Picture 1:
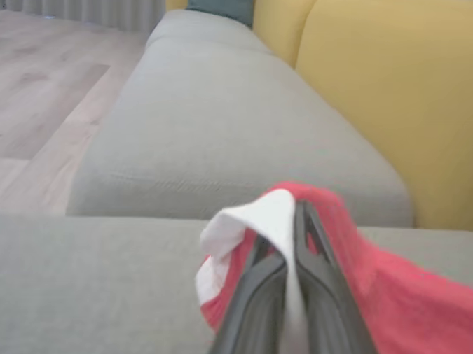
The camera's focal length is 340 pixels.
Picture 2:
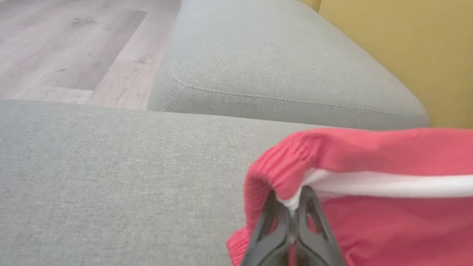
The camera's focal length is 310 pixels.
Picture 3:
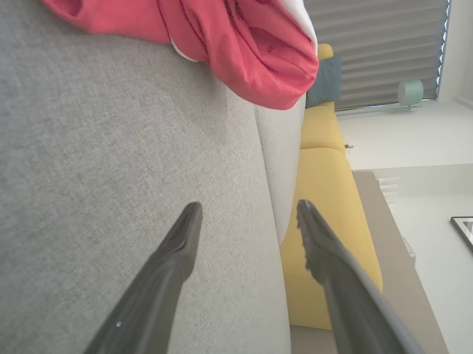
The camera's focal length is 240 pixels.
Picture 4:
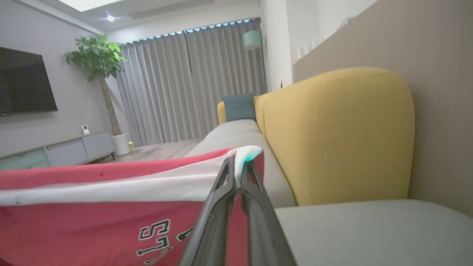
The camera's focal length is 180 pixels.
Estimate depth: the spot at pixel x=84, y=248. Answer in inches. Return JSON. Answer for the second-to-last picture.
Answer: {"estimate_in": 4.4}
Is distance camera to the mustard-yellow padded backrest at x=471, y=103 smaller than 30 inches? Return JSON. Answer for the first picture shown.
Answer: {"estimate": true}
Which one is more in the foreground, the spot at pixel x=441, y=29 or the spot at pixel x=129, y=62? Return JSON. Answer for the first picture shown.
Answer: {"estimate": "spot at pixel x=441, y=29"}
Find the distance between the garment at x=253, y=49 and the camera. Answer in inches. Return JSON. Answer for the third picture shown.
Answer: {"estimate_in": 7.4}
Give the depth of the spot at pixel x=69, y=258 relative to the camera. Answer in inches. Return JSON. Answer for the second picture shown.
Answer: {"estimate_in": 7.2}
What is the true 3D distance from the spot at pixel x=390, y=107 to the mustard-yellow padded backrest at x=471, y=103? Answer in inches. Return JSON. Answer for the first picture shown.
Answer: {"estimate_in": 8.9}
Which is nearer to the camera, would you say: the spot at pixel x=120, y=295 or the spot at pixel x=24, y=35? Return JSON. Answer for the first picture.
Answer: {"estimate": "spot at pixel x=120, y=295"}
